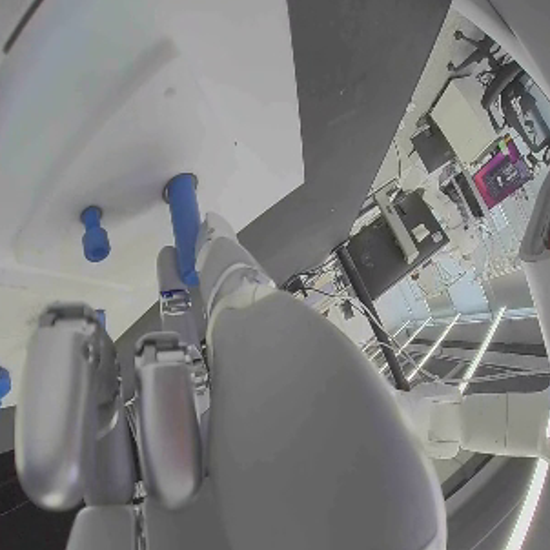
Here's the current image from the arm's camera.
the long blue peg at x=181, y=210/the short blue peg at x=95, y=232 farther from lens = The long blue peg
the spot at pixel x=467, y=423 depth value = 32 cm
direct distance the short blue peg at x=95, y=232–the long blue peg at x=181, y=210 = 4 cm
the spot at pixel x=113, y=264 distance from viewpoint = 15 cm
